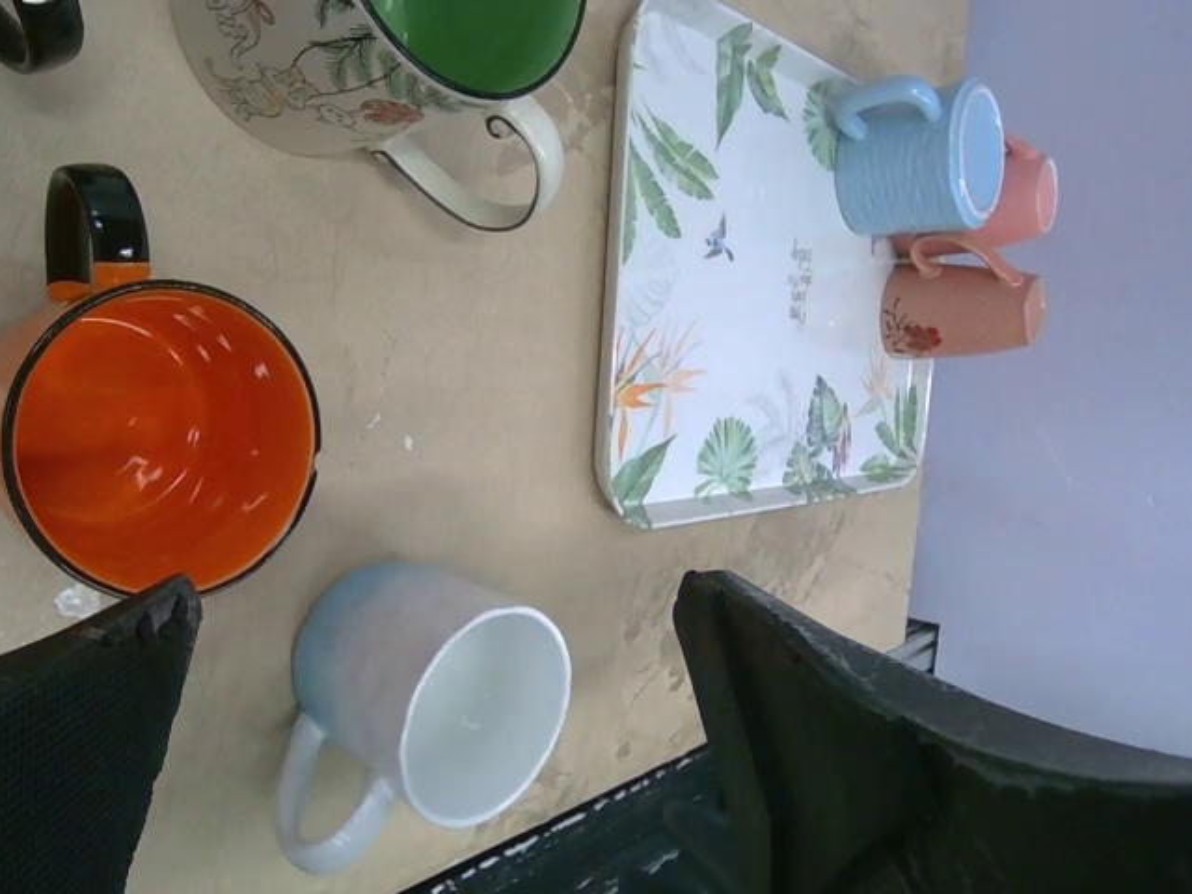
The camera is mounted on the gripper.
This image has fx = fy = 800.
Input: Sweeping the light-blue mug @ (921, 149) farther from the orange mug @ (140, 410): fingers go on which side of the light-blue mug @ (921, 149), left or right, in the camera view?
Output: left
Input: If the light-blue mug @ (921, 149) were nudged slightly to the right from the camera's view, would the light-blue mug @ (921, 149) and the orange mug @ (140, 410) end up further apart or closer together?
Output: further apart
Input: Making a collage where they overlap and the real depth order is kept, which of the light-blue mug @ (921, 149) or the orange mug @ (140, 410) goes behind?
Output: the light-blue mug
Input: Which is safer from a crop that removes the top part of the photo, the orange mug @ (140, 410) or the light-blue mug @ (921, 149)?
Output: the orange mug
